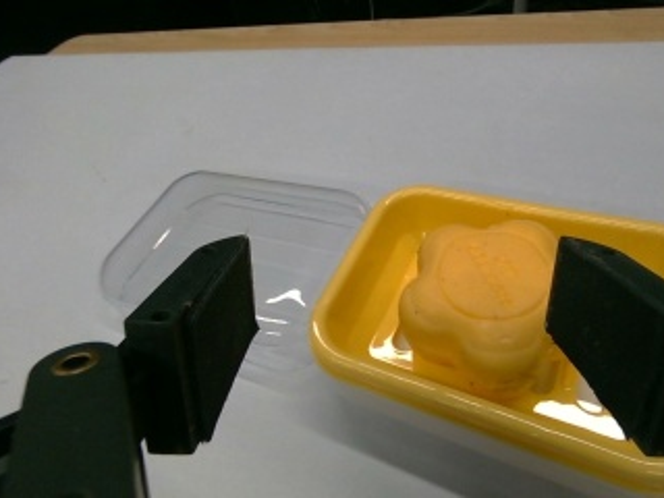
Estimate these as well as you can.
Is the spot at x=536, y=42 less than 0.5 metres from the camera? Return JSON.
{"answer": true}
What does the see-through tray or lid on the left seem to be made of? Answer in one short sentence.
It seems to be made of thin, clear plastic.
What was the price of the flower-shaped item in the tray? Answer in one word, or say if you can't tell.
Unknown
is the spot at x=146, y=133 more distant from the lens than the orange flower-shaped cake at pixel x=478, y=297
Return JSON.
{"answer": true}
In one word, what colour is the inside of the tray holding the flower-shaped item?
Yellow
